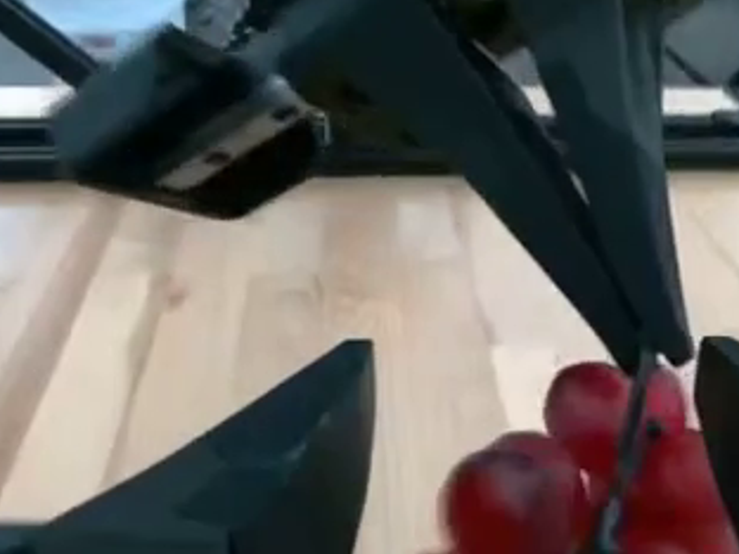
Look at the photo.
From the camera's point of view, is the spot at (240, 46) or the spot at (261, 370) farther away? The spot at (261, 370), by depth.
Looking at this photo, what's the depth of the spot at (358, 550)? Roughly 13.1 inches from the viewpoint.
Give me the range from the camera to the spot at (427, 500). Roughly 13.9 inches from the viewpoint.
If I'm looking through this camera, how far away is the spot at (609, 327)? I'd estimate 4.7 inches.
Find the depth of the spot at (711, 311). It's about 18.0 inches away.
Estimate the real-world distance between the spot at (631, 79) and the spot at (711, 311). 15.2 inches
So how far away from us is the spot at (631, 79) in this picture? The spot at (631, 79) sits about 4.5 inches away.
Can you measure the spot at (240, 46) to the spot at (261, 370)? Estimated: 11.2 inches.
